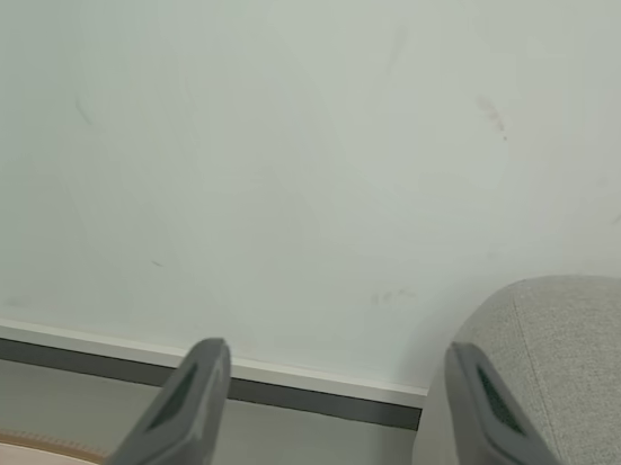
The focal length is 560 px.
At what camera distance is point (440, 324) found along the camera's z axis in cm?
67.4

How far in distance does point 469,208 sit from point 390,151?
10.7 cm

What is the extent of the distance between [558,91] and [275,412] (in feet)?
1.727

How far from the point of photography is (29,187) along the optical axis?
26.96 inches

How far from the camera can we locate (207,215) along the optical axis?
0.664 meters

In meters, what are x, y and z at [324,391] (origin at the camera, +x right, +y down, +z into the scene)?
(0.017, 0.213, 0.727)

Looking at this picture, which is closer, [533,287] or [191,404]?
[191,404]

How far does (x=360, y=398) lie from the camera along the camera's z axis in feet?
2.370

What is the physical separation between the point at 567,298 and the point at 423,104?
24.9cm

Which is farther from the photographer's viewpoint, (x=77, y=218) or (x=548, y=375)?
(x=77, y=218)

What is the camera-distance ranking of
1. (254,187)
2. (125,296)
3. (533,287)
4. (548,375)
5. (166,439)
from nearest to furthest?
(166,439)
(548,375)
(533,287)
(254,187)
(125,296)

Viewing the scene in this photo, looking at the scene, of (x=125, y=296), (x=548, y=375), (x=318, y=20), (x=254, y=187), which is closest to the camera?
(x=548, y=375)

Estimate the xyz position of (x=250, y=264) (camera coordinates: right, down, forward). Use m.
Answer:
(-0.073, 0.039, 0.681)

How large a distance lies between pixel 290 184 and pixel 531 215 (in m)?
0.267

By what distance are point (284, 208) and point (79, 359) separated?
384mm

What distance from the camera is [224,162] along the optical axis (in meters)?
0.634

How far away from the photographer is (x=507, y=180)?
1.939ft

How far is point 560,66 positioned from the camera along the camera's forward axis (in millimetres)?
540

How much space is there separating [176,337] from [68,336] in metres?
0.150

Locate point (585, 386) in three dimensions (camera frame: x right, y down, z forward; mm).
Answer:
(176, 98, 334)

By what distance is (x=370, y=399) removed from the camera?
0.725m

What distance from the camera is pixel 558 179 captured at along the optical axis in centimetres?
58.1

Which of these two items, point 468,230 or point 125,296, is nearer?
point 468,230
